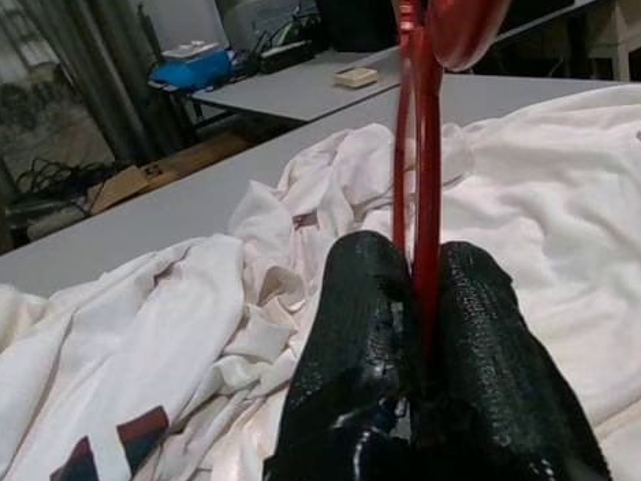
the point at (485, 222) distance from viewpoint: 35.7 centimeters
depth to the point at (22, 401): 29.8 centimeters
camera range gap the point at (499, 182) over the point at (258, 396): 10.5 centimeters
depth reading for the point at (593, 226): 30.0 centimeters
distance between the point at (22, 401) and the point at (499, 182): 31.1 centimeters
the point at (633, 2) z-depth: 97.2 centimeters
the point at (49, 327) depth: 33.1 centimeters
